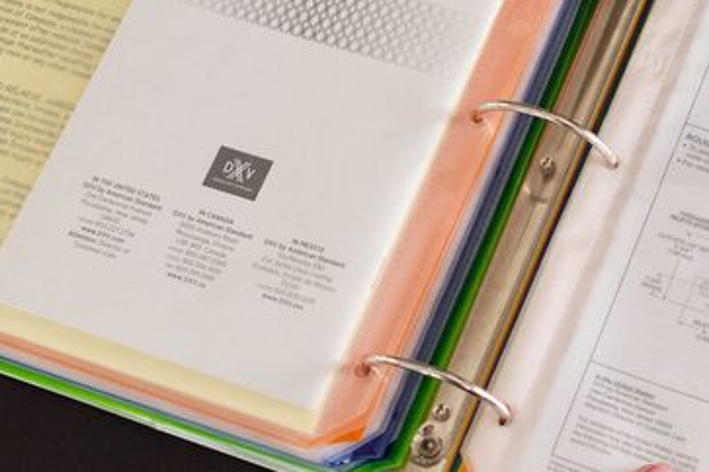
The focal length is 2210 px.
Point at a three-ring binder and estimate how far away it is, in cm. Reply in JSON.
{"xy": [551, 162], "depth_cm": 88.8}
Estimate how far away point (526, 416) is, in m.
0.85
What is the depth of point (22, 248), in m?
0.85
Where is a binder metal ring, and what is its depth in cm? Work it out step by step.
Location: (444, 377)
Endpoints: (364, 357), (512, 410)
Span in pixels = sqrt((512 - 364)^2 + (410 - 357)^2) = 157 px
Physical span ≈ 6.0 cm
Depth = focal length * physical span / span in pixels = 2210 * 6.0 / 157 = 84.5 cm
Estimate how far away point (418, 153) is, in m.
0.86
